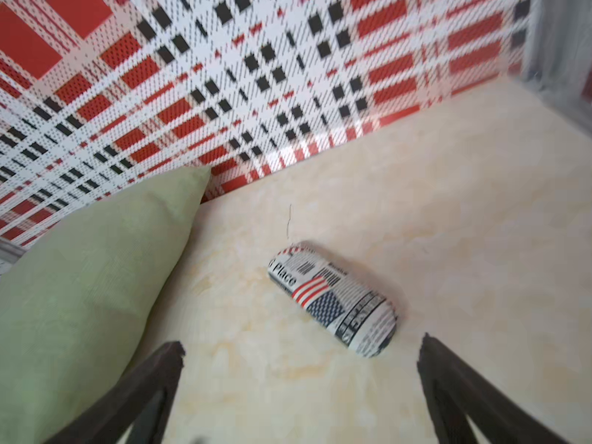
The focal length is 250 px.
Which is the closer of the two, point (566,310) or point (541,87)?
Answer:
point (566,310)
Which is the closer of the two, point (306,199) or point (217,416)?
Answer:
point (217,416)
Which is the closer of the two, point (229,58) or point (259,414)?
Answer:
point (259,414)
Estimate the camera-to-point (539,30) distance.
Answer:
approx. 330 millimetres
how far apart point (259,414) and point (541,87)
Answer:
approx. 524 millimetres
